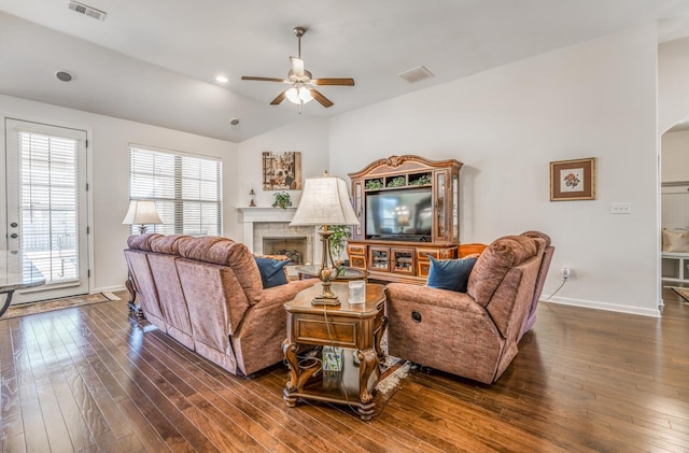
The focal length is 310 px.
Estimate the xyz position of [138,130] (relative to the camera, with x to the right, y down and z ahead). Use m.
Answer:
(-3.40, -1.58, 5.14)

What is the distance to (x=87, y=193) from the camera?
15.3 ft

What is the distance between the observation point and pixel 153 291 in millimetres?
2984

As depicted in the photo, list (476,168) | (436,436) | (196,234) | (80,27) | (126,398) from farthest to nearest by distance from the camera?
(196,234) → (476,168) → (80,27) → (126,398) → (436,436)

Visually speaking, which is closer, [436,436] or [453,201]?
[436,436]

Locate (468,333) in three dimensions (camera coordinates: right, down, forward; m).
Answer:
(0.81, 0.69, 2.02)

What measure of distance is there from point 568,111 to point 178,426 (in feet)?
16.8

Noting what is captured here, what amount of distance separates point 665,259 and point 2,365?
342 inches

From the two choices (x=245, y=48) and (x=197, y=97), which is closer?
(x=245, y=48)

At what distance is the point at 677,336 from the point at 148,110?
7.14m

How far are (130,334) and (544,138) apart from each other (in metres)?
5.41

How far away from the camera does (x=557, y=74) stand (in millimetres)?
4062

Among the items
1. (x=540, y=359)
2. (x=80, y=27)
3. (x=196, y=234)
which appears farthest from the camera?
(x=196, y=234)

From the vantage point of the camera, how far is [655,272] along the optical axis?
138 inches

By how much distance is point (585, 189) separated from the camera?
3.88m

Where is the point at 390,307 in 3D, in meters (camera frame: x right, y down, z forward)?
(0.34, 0.61, 2.34)

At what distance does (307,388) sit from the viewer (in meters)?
1.95

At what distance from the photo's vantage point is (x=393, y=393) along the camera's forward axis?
1.99 m

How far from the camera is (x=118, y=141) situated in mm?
4938

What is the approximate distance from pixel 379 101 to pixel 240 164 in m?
3.07

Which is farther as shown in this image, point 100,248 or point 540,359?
point 100,248

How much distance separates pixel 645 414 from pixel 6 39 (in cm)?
641

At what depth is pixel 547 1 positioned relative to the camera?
124 inches
